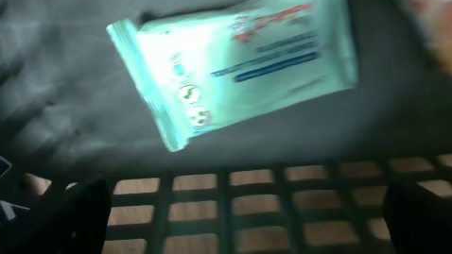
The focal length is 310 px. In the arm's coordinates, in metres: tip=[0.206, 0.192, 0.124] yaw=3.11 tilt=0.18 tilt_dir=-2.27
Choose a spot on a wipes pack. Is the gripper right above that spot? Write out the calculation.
Wipes pack: at (228, 64)
Going straight down, the gripper lands at: (225, 96)
Error right in the image ~ 0.001 m
Error up in the image ~ 0.019 m
Image right, in the arm's axes = (cos(yaw), sin(yaw)) = (cos(3.11), sin(3.11)) = (-1.000, 0.032)
Image up, in the arm's axes = (-sin(yaw), cos(yaw)) = (-0.032, -1.000)
Move = error right * image right + error up * image up = 0.001 * (-1.000, 0.032) + 0.019 * (-0.032, -1.000) = (-0.002, -0.019) m
Goal = tip + move = (0.206, 0.192) + (-0.002, -0.019) = (0.204, 0.173) m
Length of the move = sqrt((-0.002)**2 + (-0.019)**2) = 0.019 m
Lined up (within 0.02 m)? 0.019 < 0.02, so yes
